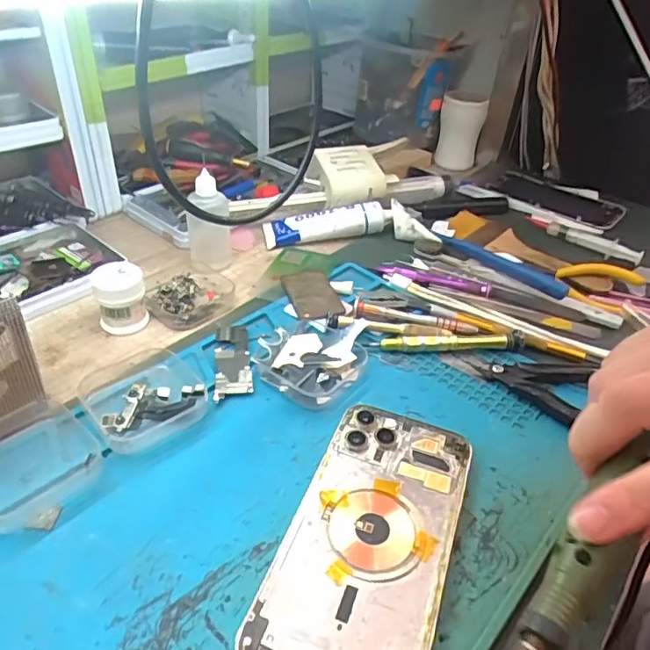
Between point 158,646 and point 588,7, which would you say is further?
point 588,7

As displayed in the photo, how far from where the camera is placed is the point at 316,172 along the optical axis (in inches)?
20.97

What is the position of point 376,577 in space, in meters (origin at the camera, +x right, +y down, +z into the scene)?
(0.024, 0.118, 0.253)

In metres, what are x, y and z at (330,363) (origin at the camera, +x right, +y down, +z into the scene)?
(0.004, 0.025, 0.357)

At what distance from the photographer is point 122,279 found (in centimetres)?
38.1

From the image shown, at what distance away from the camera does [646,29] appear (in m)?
0.355

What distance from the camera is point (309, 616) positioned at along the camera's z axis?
9.37 inches

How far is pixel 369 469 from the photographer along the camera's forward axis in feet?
0.986

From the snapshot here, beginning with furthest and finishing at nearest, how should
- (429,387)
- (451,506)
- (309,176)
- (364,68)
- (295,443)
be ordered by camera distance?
(364,68) > (309,176) > (429,387) > (295,443) > (451,506)

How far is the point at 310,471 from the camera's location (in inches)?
12.04

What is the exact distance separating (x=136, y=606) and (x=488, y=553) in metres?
0.171

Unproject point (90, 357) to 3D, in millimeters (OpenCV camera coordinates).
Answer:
(-161, 22, 373)

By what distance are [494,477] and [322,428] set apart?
0.339 ft

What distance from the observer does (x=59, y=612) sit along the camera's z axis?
23.8 centimetres

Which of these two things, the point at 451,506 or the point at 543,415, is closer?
the point at 451,506

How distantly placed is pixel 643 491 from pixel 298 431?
186mm

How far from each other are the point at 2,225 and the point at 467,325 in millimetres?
405

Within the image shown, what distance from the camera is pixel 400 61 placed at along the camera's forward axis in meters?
0.616

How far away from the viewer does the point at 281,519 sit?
28.2 centimetres

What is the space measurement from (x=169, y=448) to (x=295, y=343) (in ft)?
0.347

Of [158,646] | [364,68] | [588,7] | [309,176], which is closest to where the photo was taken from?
[158,646]

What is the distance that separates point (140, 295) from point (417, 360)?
0.663 ft
